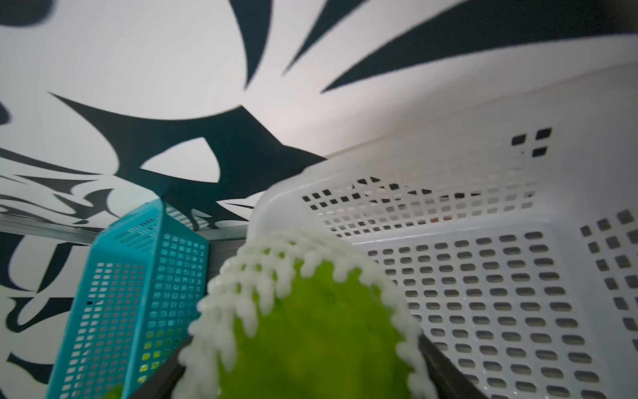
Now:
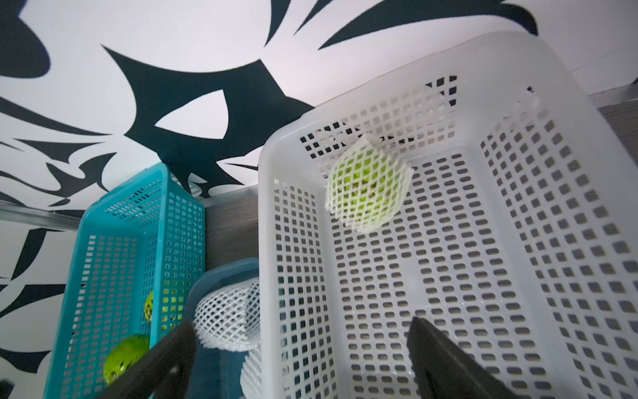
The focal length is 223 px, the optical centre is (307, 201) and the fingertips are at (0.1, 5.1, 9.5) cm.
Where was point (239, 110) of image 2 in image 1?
[228, 157]
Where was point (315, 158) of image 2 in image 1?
[324, 218]
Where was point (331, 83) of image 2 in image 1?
[343, 132]
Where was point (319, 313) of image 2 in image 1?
out of view
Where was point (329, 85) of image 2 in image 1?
[340, 134]
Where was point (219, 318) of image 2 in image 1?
out of view
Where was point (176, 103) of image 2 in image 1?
[155, 149]
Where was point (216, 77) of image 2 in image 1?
[193, 125]
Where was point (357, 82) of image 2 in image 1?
[380, 132]
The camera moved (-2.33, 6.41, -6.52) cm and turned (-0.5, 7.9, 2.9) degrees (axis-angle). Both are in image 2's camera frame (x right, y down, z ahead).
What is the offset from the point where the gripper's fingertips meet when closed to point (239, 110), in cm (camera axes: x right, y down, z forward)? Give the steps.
In image 1: (228, 157)
Lens distortion: small
With the camera's turn undone = (228, 157) rotated by (0.5, -7.9, -2.9) degrees = (189, 157)
Disparity in x = 189 - 239 = -50 px
Pixels from centre = 189 - 307 = -118 px
Depth = (focal length * move right - pixels from centre * move ahead) / disparity = (223 * (-2.33) - (-118) * (-6.52)) / (-50) = (-519.59 - 769.36) / (-50) = -1288.95 / (-50) = 25.8 cm
Right of the camera ≈ -7.8 cm
Down from the camera ≈ -9.8 cm
From the fingertips = (right, down, depth) - fingertips = (-7.8, -9.8, 25.8) - (0.1, 5.1, 9.5) = (-7.9, -14.9, 16.3) cm
Between the fingers? no
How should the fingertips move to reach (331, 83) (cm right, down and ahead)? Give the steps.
In image 1: (343, 132)
Lens distortion: small, but non-square pixels can throw off triangulation
Depth by eye ≈ 22.7 cm
Right of the camera ≈ 2.5 cm
Down from the camera ≈ -11.1 cm
From the fingertips = (right, down, depth) - fingertips = (2.5, -11.1, 22.7) - (0.1, 5.1, 9.5) = (2.4, -16.2, 13.2) cm
Between the fingers? no
